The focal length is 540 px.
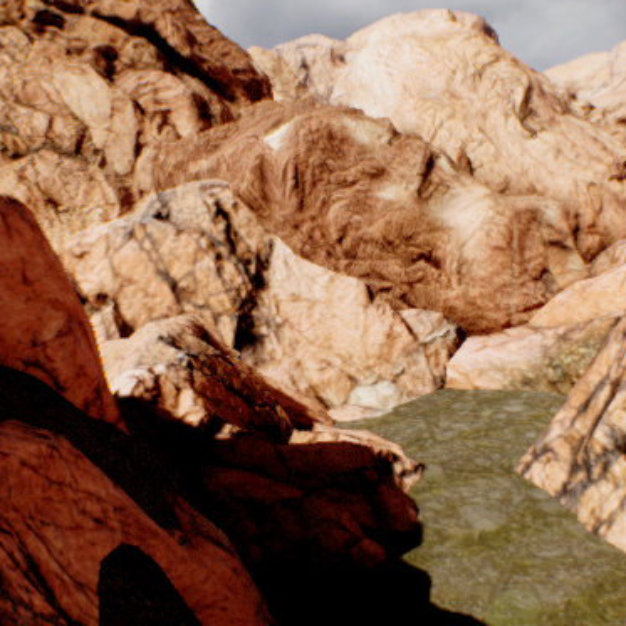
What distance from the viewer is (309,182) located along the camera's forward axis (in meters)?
27.8

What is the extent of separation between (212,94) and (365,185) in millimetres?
22801

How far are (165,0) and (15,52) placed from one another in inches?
763

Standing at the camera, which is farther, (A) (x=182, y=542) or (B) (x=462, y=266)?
(B) (x=462, y=266)

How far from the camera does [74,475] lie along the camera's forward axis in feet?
21.9

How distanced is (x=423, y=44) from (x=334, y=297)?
66.1ft

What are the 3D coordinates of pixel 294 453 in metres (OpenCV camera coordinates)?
(-0.55, 4.34, 16.12)

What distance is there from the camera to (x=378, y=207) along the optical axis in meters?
27.6

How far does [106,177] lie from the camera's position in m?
34.9

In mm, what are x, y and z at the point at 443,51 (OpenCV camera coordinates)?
(8084, -15881, 34039)

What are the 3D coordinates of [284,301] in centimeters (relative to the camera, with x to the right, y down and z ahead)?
(-141, -51, 2753)

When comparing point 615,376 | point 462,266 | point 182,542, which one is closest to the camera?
point 182,542

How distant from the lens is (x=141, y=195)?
35934mm

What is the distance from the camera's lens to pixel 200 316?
26572 millimetres

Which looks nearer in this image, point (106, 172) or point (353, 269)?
point (353, 269)

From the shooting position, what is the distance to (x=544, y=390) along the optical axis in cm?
2275

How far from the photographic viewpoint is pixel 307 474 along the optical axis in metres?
15.4

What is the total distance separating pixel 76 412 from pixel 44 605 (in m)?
4.69

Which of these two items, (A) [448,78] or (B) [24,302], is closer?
(B) [24,302]

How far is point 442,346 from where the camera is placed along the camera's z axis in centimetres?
2623

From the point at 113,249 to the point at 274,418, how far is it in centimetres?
1404

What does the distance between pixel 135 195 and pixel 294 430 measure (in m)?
22.6

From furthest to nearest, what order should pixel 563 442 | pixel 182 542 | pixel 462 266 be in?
pixel 462 266, pixel 563 442, pixel 182 542
